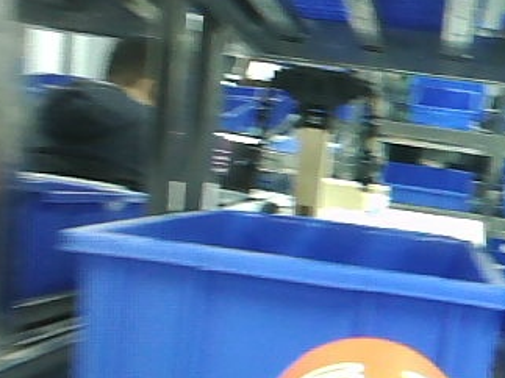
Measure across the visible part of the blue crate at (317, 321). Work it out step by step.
Physical span ≈ 31.4 cm
Opposite edges: (85, 334), (500, 311)
Span in pixels = sqrt((500 - 85)^2 + (334 - 311)^2) = 416 px
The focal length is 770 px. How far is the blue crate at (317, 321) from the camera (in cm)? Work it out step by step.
Distance = focal length * physical span / span in pixels = 770 * 31.4 / 416 = 58.1 cm
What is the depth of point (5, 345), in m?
0.742
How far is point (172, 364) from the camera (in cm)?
57.9
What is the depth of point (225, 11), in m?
1.127
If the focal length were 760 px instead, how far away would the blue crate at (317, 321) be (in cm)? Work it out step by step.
Distance = focal length * physical span / span in pixels = 760 * 31.4 / 416 = 57.4 cm
